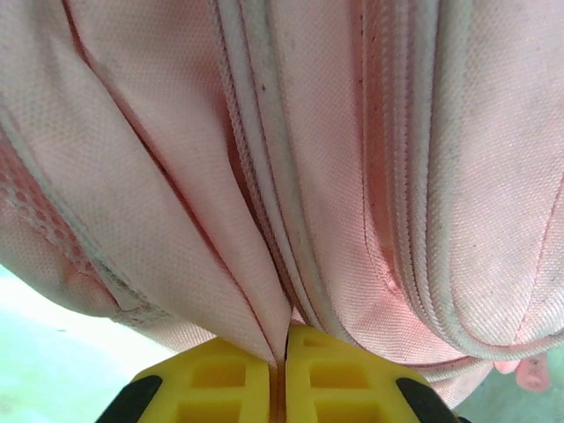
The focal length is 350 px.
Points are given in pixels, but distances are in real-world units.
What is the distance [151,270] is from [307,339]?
3.8 centimetres

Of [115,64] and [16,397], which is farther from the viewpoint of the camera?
[16,397]

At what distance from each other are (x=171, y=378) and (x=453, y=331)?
0.239 ft

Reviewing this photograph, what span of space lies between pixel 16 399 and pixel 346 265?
160 mm

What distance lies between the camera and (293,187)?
0.076 metres

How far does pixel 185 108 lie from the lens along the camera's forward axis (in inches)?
2.90

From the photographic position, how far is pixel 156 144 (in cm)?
7.1

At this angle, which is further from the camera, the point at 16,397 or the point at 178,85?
the point at 16,397

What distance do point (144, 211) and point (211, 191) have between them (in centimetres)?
1.4

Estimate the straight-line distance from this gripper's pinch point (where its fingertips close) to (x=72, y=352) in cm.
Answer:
11.6

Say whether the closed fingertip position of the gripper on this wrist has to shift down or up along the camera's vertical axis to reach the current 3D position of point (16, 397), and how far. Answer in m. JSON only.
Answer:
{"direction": "down", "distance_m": 0.045}

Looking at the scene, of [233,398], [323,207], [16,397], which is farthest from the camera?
[16,397]

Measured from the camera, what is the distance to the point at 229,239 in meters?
0.074

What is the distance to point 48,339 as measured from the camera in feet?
0.493

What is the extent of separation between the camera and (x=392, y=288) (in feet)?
0.311

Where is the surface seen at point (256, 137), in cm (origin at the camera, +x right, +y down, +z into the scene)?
(-0.4, -1.6, 7.2)

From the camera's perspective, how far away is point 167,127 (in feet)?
0.235

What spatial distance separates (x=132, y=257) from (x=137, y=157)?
20 mm

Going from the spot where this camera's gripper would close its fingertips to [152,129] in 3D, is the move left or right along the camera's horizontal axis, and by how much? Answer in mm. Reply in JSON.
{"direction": "left", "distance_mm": 26}

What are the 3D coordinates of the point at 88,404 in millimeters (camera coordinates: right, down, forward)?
(-90, 91, 164)

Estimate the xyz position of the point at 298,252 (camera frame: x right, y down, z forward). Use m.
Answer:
(0.005, 0.009, 0.084)

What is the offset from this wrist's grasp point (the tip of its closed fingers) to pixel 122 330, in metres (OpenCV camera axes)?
(-0.074, 0.021, 0.070)

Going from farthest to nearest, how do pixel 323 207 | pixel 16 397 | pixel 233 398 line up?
pixel 16 397 > pixel 323 207 > pixel 233 398

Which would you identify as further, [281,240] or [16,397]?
[16,397]

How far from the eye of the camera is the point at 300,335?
82mm

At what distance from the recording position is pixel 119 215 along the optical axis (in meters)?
0.068
